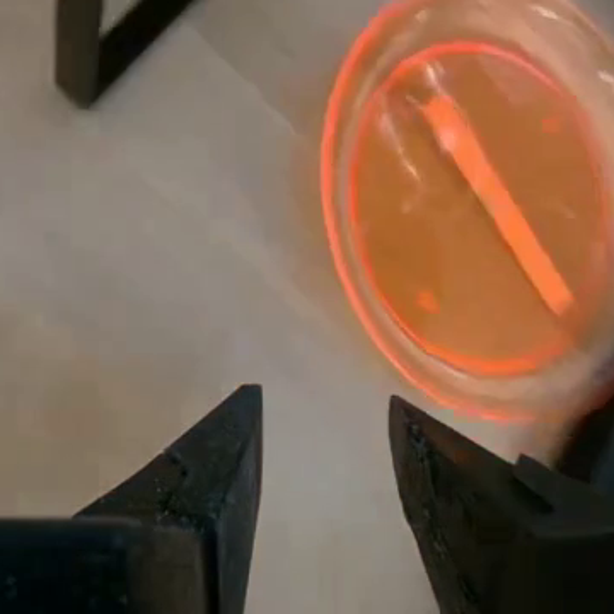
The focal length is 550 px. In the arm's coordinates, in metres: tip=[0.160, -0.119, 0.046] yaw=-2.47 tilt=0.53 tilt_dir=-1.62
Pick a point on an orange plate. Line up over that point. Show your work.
Orange plate: at (493, 212)
Going straight down, the gripper lands at: (220, 374)
Offset right in the image ≈ 0.109 m
Offset up in the image ≈ 0.059 m
Image right, in the arm's axes = (cos(yaw), sin(yaw)) = (cos(-2.47), sin(-2.47)) = (-0.783, -0.622)
Image up, in the arm's axes = (-sin(yaw), cos(yaw)) = (0.622, -0.783)
Move = offset right × image right + offset up × image up = 0.109 × (-0.783, -0.622) + 0.059 × (0.622, -0.783) = (-0.049, -0.114) m
New position = tip + move = (0.160, -0.119) + (-0.049, -0.114) = (0.111, -0.233) m
Distance to move = √((-0.049)² + (-0.114)²) = 0.124 m
Lined up already (within 0.02 m)? 0.124 ≥ 0.02, so no
